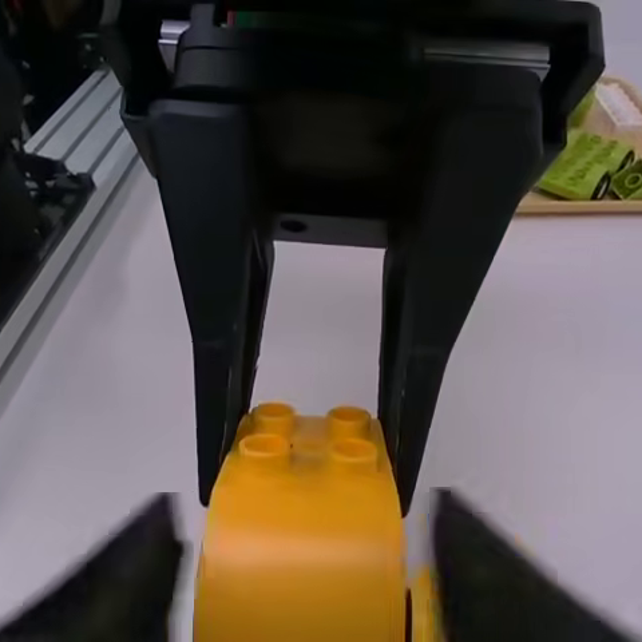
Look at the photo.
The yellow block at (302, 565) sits 0.014 meters from the gripper's fingertips.
